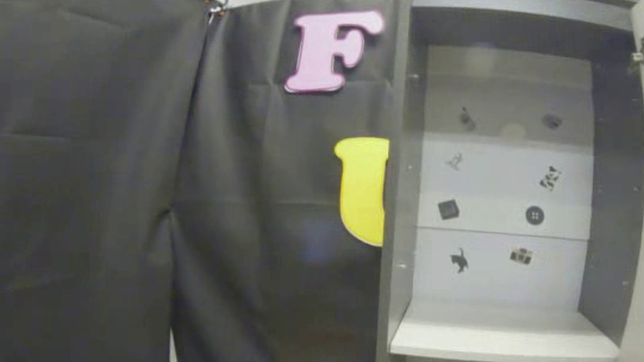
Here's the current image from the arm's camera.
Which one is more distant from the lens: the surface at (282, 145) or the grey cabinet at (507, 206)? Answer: The surface at (282, 145)
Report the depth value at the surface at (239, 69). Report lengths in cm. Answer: 118.2 cm
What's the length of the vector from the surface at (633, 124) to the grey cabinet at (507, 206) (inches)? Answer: 12.9 in
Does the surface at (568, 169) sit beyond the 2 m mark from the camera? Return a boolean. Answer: False
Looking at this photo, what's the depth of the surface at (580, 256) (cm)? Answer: 63.0 cm
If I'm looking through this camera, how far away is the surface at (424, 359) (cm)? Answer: 70.0 cm
